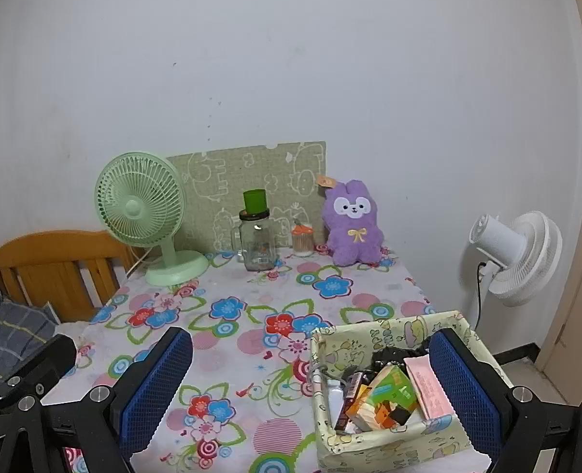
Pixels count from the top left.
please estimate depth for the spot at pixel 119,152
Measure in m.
0.734 meters

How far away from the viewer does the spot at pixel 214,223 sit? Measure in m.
0.815 meters

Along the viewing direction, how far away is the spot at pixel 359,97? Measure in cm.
69.6 centimeters

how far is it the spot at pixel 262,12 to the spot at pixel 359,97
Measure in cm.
34.8 centimeters

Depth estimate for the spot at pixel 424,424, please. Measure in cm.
19.2 centimeters

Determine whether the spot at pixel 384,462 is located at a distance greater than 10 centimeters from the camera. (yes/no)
Yes

